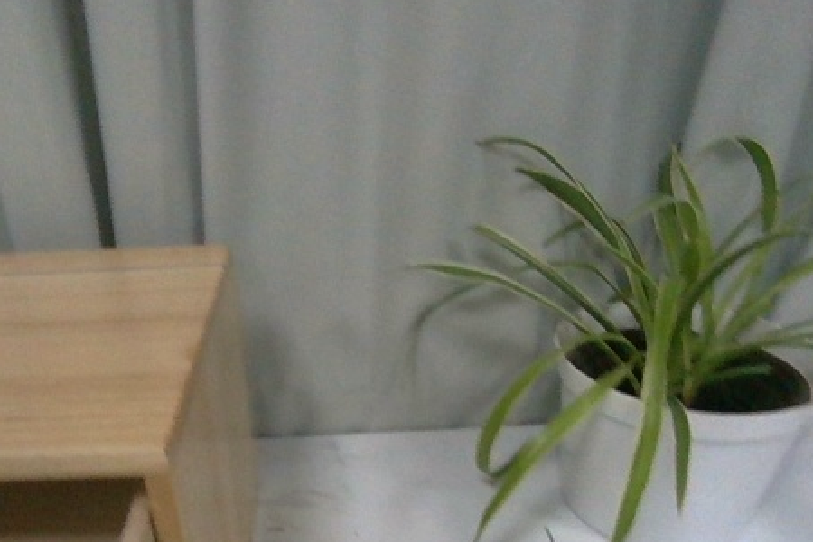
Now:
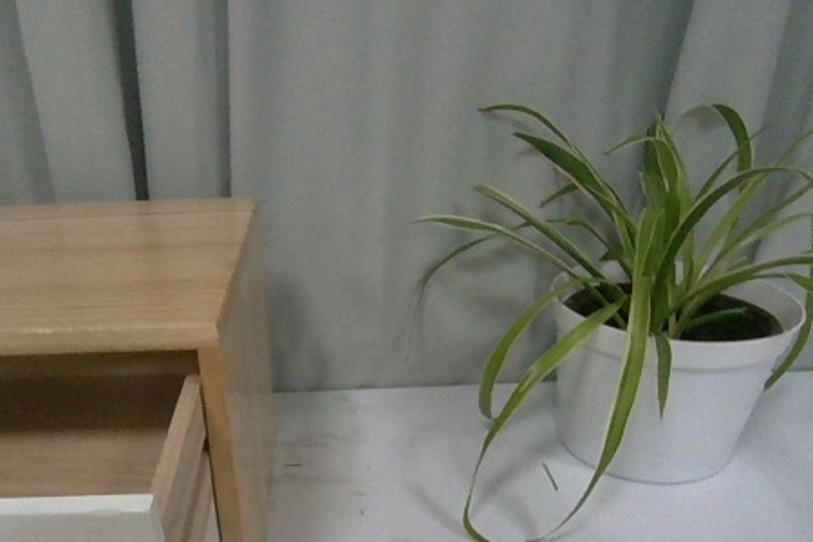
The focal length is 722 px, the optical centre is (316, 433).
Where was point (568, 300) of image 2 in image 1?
[574, 353]
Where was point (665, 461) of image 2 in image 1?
[679, 531]
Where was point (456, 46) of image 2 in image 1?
[451, 73]
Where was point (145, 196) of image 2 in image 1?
[109, 237]
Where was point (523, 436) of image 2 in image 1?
[524, 496]
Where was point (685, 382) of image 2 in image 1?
[703, 453]
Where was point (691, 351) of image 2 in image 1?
[710, 423]
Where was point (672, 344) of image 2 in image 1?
[690, 415]
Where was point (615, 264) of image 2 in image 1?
[623, 307]
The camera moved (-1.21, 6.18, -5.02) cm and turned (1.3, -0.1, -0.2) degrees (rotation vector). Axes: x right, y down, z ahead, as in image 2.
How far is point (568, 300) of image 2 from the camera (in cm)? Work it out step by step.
In image 1: (574, 353)
Lens distortion: small
Without the rotation = (574, 353) rotated by (-1.3, 0.1, 0.2) degrees = (575, 370)
Parallax in y = 370 - 300 = 70 px
Pixels from centre = 370 - 433 = -63 px
Depth = (focal length * move down - pixels from centre * move ahead) / parallax = (722 * 6.18 - (-63) * (-5.02)) / 70 = (4461.96 - 316.26) / 70 = 4145.7 / 70 = 59.2 cm
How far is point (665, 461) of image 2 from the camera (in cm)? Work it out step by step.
In image 1: (679, 531)
Lens distortion: small
Without the rotation = (679, 531) rotated by (-1.3, 0.1, 0.2) degrees = (681, 549)
Parallax in y = 549 - 461 = 88 px
Pixels from centre = 549 - 433 = 116 px
Depth = (focal length * move down - pixels from centre * move ahead) / parallax = (722 * 6.18 - 116 * (-5.02)) / 88 = (4461.96 - (-582.32)) / 88 = 5044.28 / 88 = 57.3 cm
